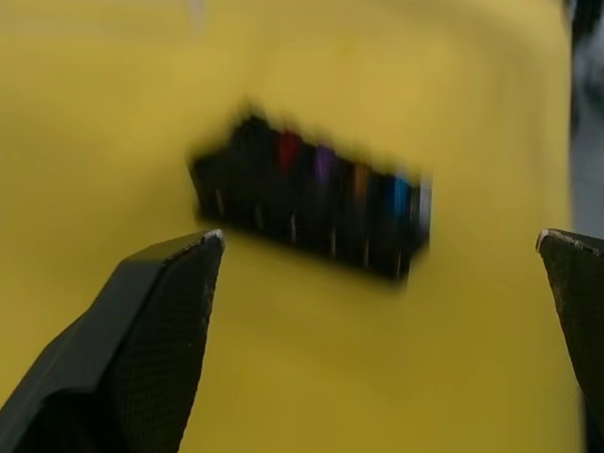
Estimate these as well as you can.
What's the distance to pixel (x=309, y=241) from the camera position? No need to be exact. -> ~8 inches
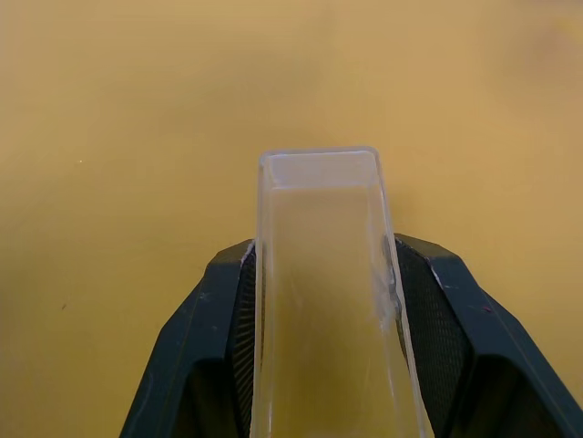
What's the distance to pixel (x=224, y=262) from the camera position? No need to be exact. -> ~3 inches
